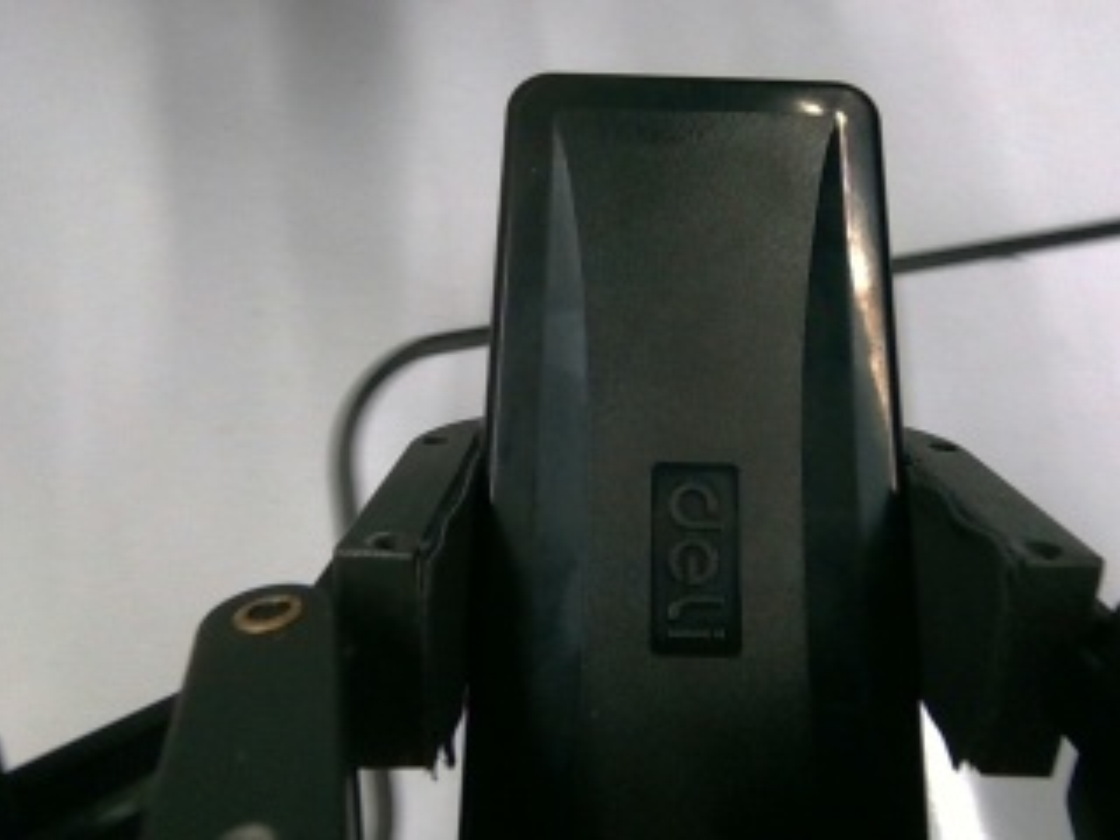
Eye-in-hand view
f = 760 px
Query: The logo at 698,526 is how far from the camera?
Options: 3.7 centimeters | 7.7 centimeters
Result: 7.7 centimeters
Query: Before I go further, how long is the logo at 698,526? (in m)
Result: 0.018 meters
